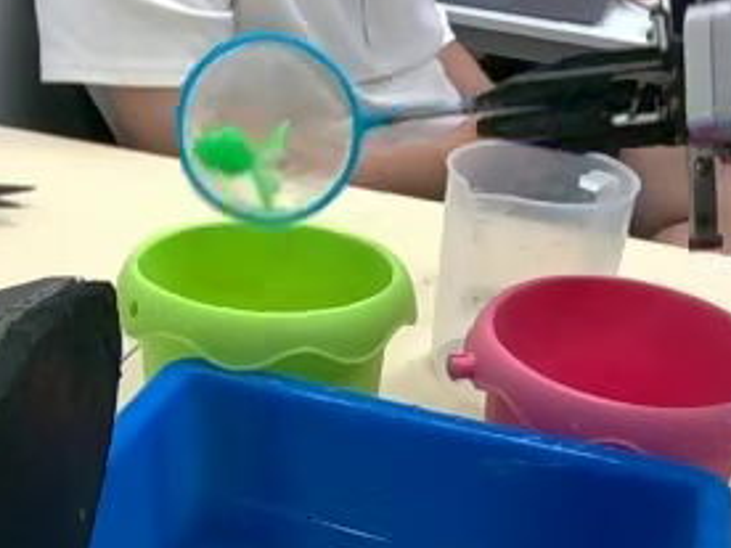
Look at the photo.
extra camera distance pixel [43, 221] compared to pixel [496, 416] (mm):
307
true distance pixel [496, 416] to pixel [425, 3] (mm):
756
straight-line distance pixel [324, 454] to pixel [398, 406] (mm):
31
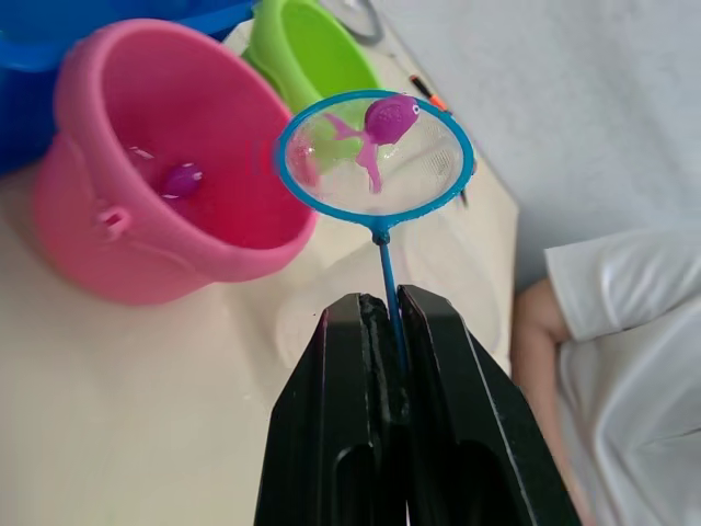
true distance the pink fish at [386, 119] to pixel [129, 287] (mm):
138
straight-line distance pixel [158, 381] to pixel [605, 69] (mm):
720
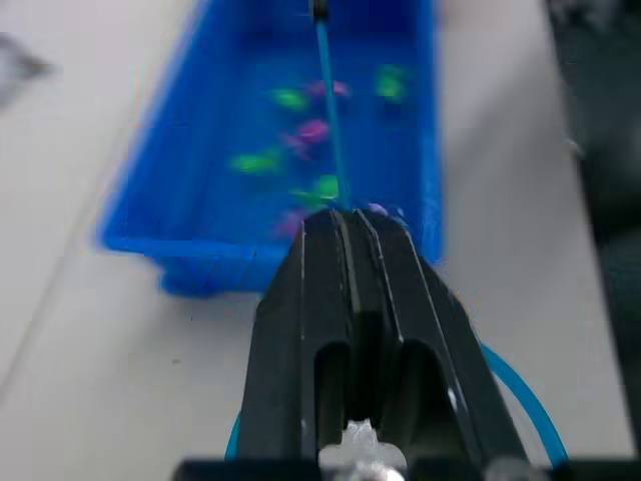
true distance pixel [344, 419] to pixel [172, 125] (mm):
269
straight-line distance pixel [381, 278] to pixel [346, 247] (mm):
9
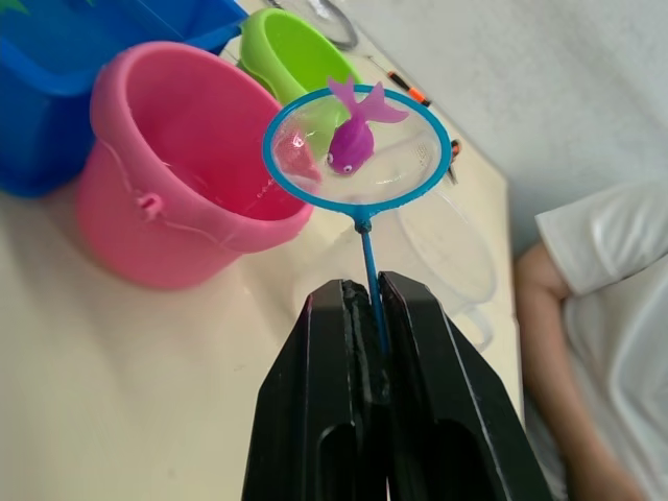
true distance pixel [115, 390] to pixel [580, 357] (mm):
623
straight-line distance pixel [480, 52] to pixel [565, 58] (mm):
136
